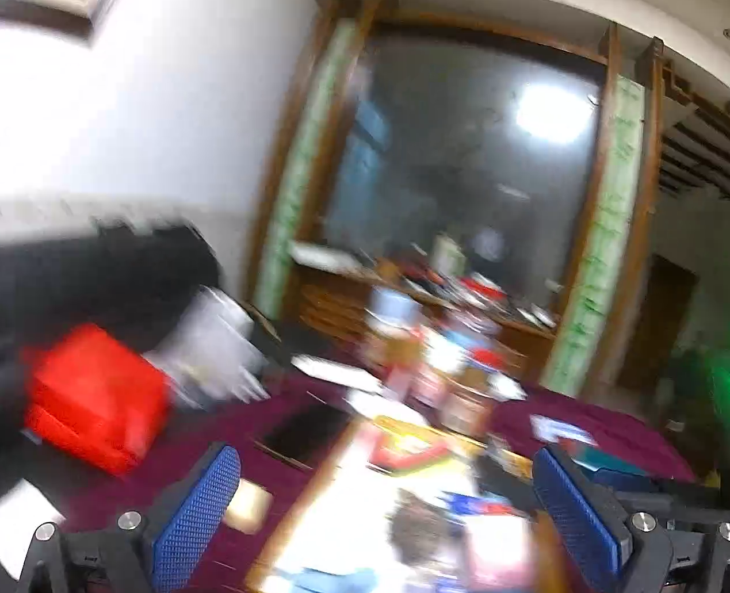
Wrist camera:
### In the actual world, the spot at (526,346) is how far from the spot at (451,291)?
around 0.39 meters

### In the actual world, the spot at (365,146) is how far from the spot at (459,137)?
around 0.49 meters

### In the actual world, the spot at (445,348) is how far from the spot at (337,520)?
around 0.39 meters

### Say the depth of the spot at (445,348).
around 0.61 meters

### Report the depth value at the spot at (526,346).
around 1.34 meters

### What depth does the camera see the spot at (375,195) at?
around 1.75 meters

